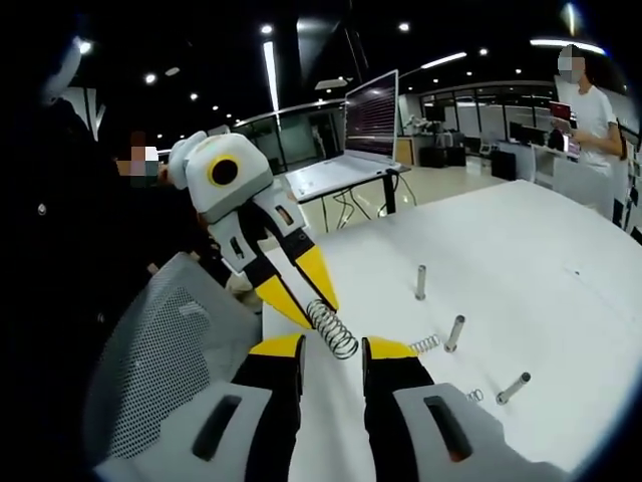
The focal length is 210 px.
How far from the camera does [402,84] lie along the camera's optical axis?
15.182ft

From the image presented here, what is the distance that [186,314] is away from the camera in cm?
21.2

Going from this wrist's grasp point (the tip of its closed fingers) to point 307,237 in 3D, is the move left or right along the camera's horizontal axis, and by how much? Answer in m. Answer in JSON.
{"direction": "left", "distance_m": 0.021}

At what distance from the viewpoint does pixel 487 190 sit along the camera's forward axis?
634mm

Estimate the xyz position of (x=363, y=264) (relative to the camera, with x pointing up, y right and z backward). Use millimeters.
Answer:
(-38, 67, -415)

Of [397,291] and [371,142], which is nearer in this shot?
[397,291]

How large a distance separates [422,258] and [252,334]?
0.337m

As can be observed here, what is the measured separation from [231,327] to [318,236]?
34.6 centimetres

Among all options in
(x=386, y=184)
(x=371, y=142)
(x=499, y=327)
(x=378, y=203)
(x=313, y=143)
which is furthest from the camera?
(x=313, y=143)

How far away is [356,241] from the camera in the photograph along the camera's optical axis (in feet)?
1.644

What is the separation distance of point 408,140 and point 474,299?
510.2 cm

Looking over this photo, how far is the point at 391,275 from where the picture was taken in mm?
367

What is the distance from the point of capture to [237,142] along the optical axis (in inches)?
5.70

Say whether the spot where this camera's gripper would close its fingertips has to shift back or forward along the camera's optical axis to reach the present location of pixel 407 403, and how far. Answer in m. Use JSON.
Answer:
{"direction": "back", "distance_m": 0.076}

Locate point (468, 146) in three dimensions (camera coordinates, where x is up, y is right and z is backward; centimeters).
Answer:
(270.1, 379.3, -440.9)

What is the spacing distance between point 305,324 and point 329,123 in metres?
6.375

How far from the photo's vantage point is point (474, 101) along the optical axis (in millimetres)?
3746

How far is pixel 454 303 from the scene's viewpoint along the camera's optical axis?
273 mm

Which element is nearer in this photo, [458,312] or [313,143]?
[458,312]

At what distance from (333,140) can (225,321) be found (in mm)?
6260

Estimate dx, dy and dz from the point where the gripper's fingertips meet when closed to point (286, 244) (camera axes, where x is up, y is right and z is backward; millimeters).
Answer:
(63, -38, -39)

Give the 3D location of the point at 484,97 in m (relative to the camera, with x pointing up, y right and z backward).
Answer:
(3.897, 4.083, -3.434)

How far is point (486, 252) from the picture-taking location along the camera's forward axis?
35.0 cm

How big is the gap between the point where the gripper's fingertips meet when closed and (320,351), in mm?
158

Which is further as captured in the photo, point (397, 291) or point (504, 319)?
point (397, 291)

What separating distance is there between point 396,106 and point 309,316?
0.471 metres

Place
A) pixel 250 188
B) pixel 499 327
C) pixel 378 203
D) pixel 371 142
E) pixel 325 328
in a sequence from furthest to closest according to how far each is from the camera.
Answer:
pixel 378 203
pixel 371 142
pixel 499 327
pixel 250 188
pixel 325 328
